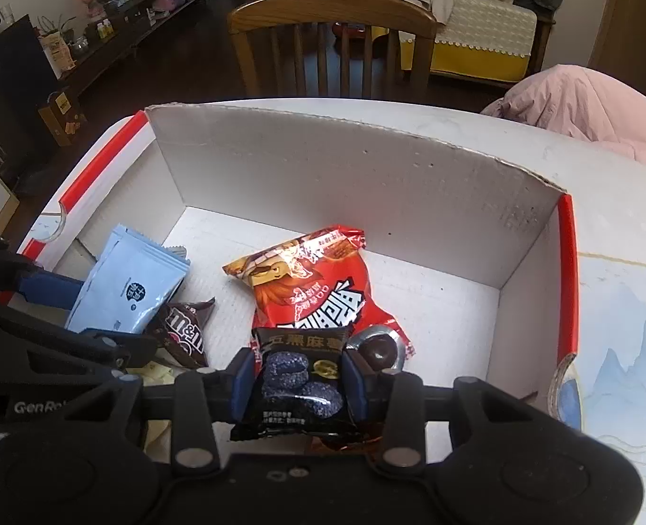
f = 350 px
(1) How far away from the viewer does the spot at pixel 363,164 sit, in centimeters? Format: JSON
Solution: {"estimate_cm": 20.2}
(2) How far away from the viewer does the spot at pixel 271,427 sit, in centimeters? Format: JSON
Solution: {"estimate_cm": 12.2}
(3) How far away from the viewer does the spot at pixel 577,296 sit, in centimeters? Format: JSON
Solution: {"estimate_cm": 12.3}
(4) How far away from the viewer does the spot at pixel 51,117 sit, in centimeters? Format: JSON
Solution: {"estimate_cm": 147.8}
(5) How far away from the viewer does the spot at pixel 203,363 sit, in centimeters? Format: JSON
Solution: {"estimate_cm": 19.7}
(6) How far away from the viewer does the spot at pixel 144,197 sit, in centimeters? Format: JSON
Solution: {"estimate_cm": 24.1}
